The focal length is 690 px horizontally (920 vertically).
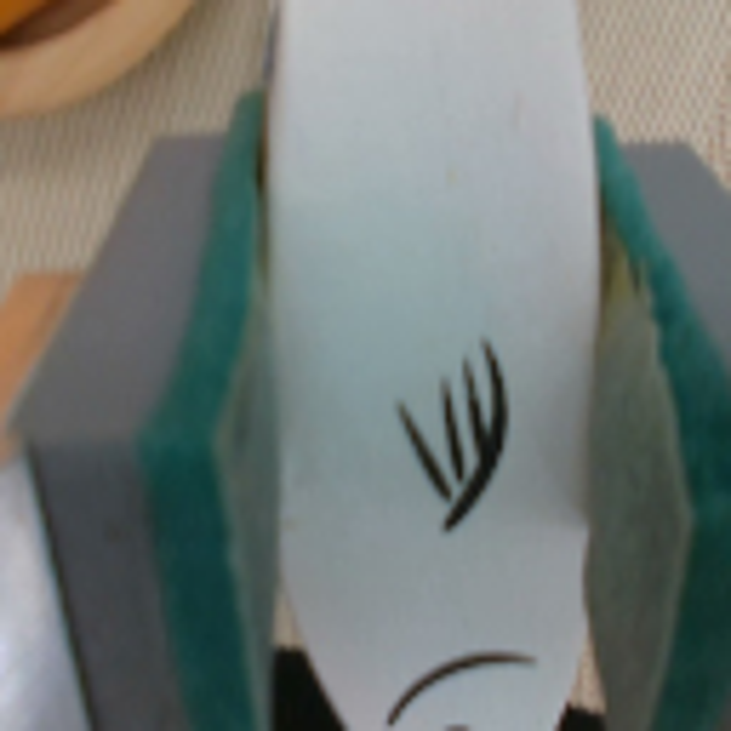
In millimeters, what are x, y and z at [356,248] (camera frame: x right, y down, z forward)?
(-1, -10, 72)

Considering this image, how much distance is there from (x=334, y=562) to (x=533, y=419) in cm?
2.6

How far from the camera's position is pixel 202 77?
16.6 cm

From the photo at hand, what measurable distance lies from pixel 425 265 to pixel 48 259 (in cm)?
13.7

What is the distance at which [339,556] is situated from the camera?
8.1cm

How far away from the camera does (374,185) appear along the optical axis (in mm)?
71

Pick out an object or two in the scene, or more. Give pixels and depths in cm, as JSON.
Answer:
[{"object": "white fish", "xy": [431, 316], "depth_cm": 7.3}]

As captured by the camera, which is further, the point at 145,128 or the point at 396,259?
the point at 145,128

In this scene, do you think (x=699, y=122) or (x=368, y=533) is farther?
(x=699, y=122)

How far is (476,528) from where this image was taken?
80 millimetres

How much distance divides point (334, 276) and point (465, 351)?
0.050ft

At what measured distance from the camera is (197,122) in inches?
6.61

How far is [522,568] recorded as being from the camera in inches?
3.22

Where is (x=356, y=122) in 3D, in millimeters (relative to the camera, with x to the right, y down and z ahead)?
(-1, -19, 70)

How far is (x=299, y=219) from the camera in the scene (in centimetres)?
7.2

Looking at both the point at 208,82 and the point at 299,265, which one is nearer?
the point at 299,265

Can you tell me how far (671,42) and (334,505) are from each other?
5.02 inches

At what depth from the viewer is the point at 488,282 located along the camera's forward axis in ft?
0.24
